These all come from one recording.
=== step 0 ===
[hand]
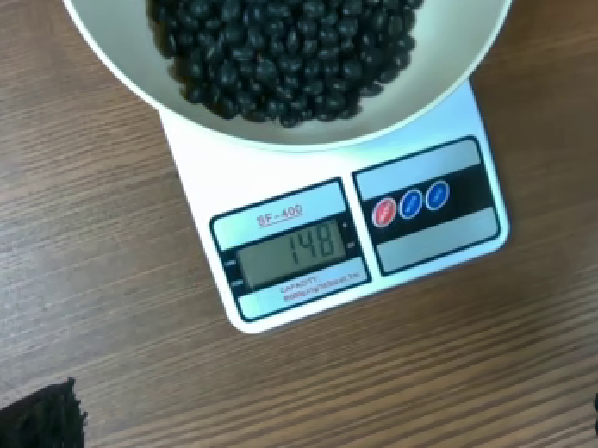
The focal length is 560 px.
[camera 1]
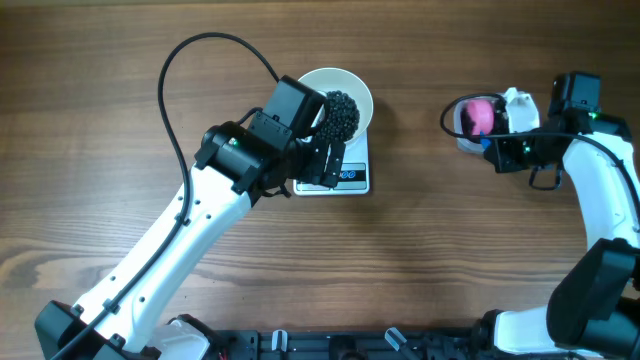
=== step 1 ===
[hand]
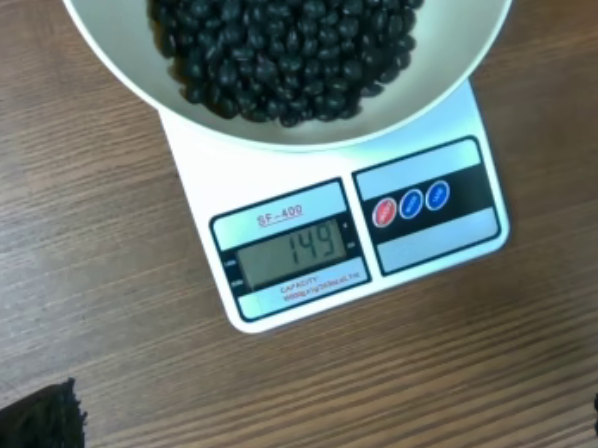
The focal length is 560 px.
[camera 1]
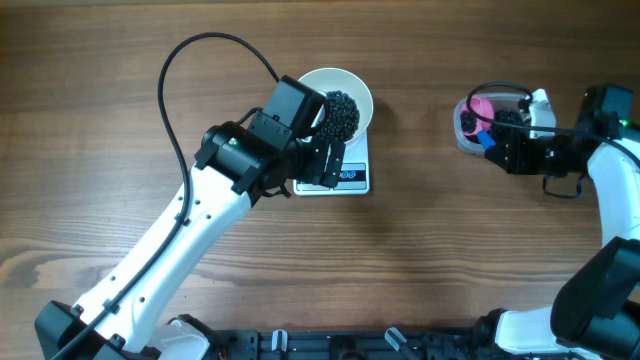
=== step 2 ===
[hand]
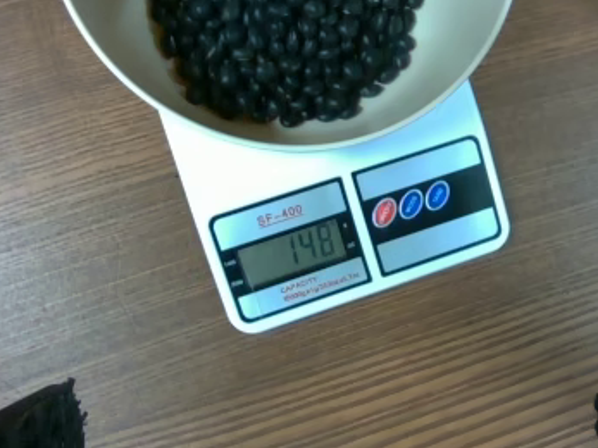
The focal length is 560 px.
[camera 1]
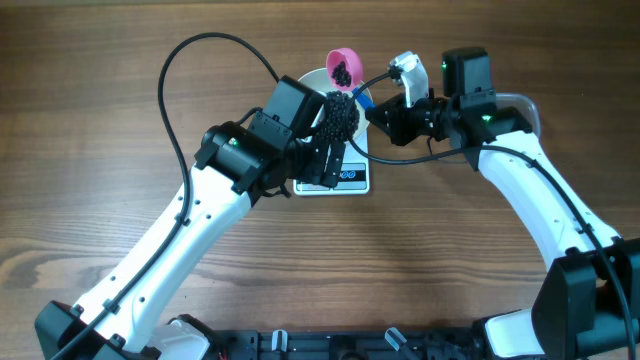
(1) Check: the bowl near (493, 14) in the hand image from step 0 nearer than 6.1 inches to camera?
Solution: No.
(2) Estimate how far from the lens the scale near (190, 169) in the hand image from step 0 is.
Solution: 10.8 inches.
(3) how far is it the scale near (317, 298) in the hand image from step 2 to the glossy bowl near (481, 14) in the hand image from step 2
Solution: 6.0 inches.
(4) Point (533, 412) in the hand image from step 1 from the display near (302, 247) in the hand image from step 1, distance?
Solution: 6.4 inches.
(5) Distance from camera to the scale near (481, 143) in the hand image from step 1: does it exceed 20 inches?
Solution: No.
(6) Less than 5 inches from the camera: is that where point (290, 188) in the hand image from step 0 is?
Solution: No.
